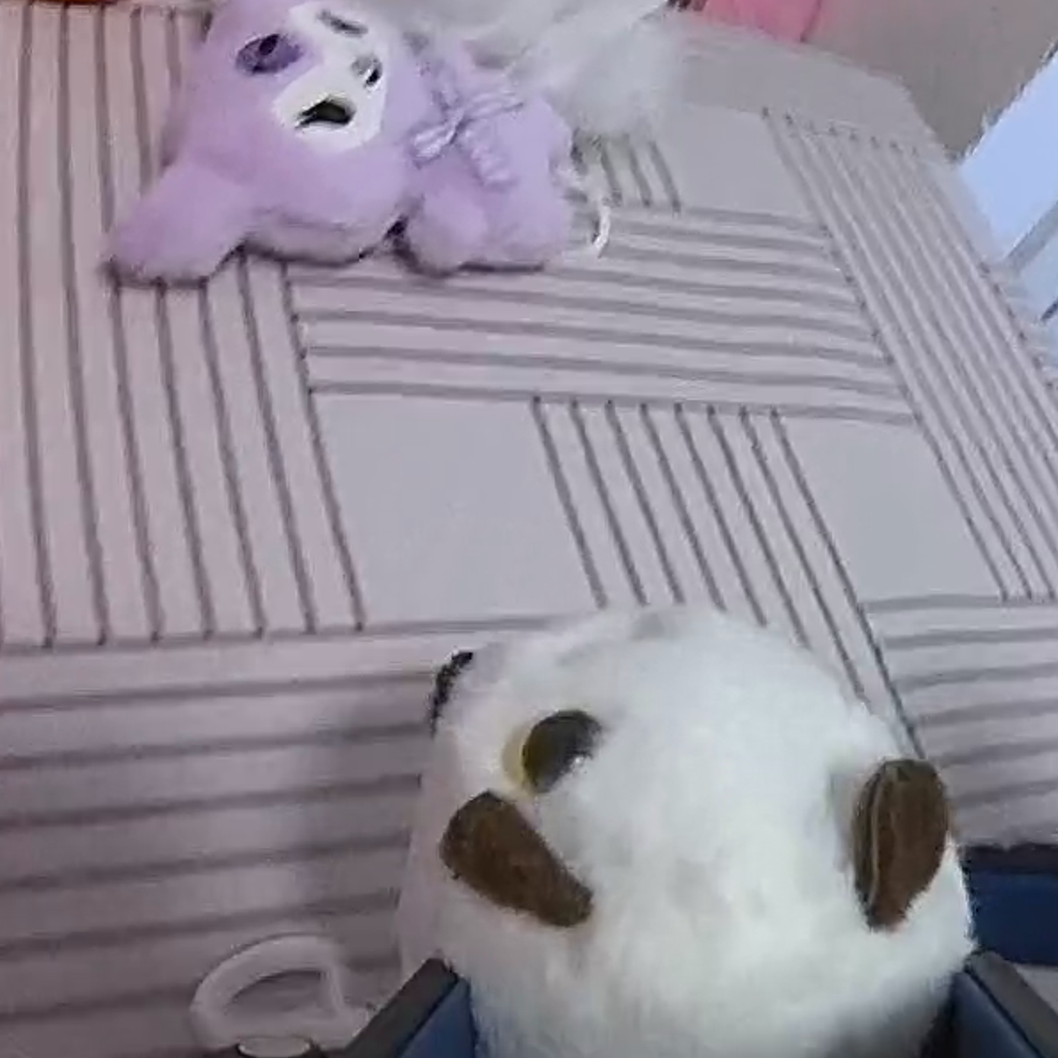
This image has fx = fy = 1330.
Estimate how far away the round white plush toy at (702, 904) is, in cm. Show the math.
Physical size ~ 5.7 cm
Endpoints: (469, 984), (948, 820)
Size in the image = sqrt((948 - 469)**2 + (984 - 820)**2) = 506 px
Depth = focal length * physical size / size in the image = 1330 * 5.7 / 506 = 15.0 cm
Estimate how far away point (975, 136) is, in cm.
67.8
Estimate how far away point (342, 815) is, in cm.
23.1
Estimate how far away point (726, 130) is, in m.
0.410
